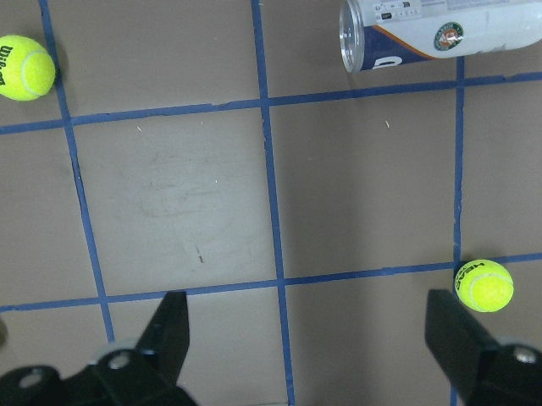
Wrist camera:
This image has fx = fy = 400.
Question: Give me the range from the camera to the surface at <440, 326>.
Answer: That's 13.1 centimeters.

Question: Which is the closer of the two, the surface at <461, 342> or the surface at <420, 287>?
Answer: The surface at <461, 342>, I think.

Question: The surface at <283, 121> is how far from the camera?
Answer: It's 48.6 centimeters away.

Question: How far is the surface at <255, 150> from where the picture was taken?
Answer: Approximately 49.3 centimeters.

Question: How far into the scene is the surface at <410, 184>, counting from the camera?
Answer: Around 51.1 centimeters.

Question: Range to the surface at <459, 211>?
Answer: Close to 52.1 centimeters.

